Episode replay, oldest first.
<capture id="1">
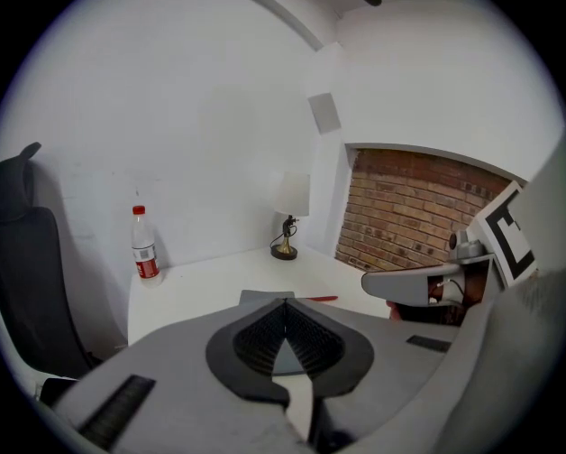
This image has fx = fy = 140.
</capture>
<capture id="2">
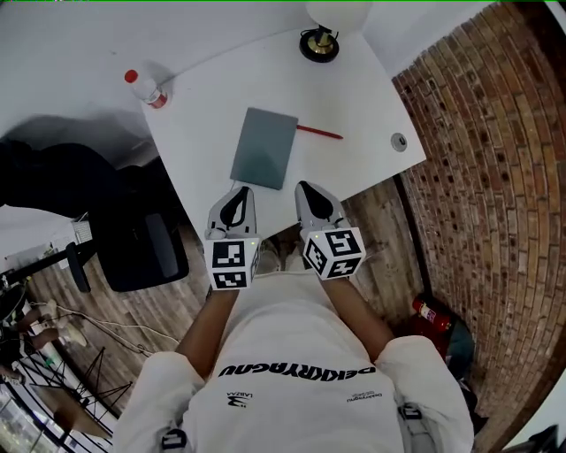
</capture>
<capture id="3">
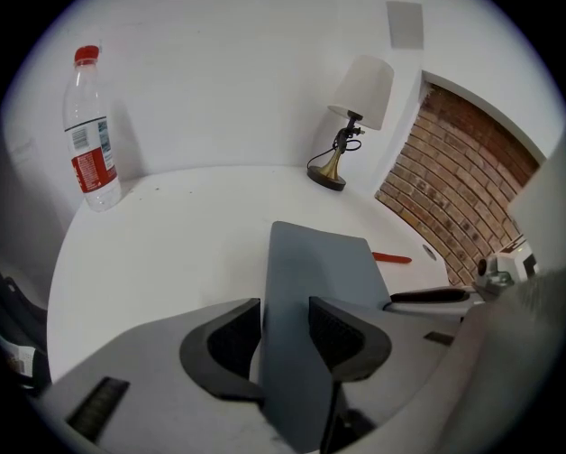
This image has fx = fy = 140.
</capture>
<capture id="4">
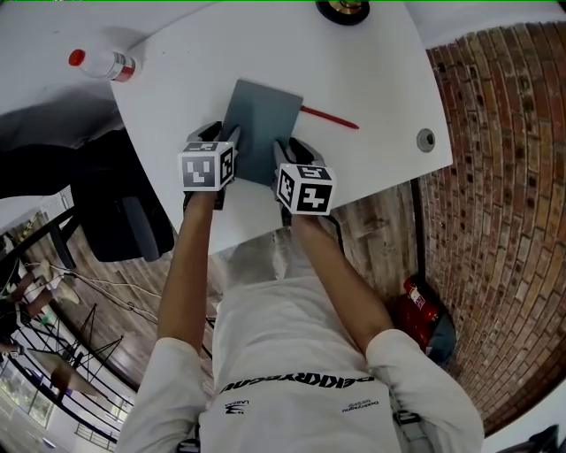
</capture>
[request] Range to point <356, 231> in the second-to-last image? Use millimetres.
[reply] That's 248 mm.
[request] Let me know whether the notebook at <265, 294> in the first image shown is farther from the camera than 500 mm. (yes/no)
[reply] no
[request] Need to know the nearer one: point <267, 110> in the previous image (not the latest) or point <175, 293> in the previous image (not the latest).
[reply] Point <175, 293> in the previous image (not the latest) is the nearer one.
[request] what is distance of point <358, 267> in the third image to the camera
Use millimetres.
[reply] Maybe 155 mm.
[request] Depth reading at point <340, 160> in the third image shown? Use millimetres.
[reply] Point <340, 160> in the third image shown sits about 587 mm away.
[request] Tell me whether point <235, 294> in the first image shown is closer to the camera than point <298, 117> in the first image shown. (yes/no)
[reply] yes
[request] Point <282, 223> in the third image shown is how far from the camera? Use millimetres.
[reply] The depth is 177 mm.
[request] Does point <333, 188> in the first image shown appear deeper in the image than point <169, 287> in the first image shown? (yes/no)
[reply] yes
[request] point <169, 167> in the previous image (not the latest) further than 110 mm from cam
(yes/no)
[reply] yes
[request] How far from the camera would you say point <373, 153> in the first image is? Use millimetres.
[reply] The camera is 752 mm from point <373, 153> in the first image.
